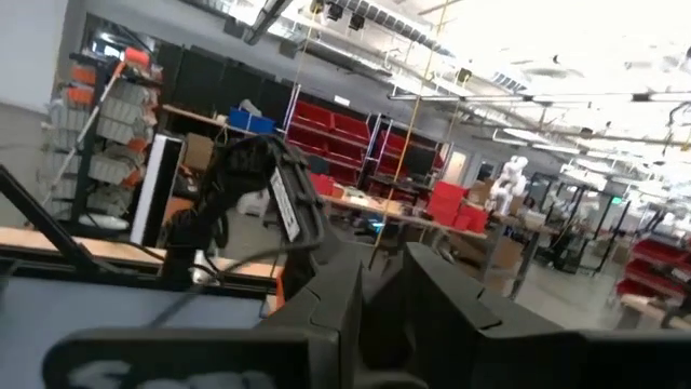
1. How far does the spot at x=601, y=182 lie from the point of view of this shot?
Depth: 4872 mm.
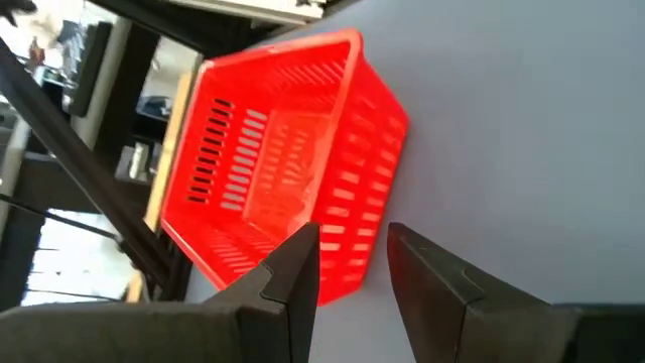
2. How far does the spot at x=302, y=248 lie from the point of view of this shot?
Depth: 84 mm.
